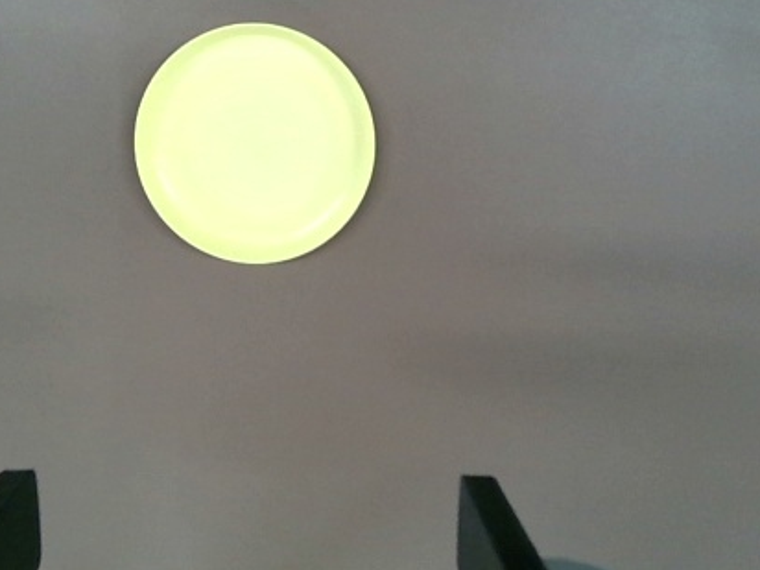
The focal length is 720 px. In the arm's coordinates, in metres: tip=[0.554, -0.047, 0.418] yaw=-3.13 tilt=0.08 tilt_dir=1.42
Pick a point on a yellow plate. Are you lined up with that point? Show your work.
Yellow plate: at (255, 139)
Spot straight below the gripper: (291, 205)
Error right in the image: about -0.027 m
Error up in the image: about 0.052 m
Image right, in the arm's axes = (cos(yaw), sin(yaw)) = (cos(-3.13), sin(-3.13)) = (-1.000, -0.012)
Image up, in the arm's axes = (-sin(yaw), cos(yaw)) = (0.012, -1.000)
Move = error right * image right + error up * image up = -0.027 * (-1.000, -0.012) + 0.052 * (0.012, -1.000) = (0.028, -0.052) m
Target = tip + move = (0.554, -0.047) + (0.028, -0.052) = (0.582, -0.099) m
Length of the move = sqrt(0.028^2 + (-0.052)^2) = 0.059 m
Lined up (within 0.02 m)? 0.059 >= 0.02, so no
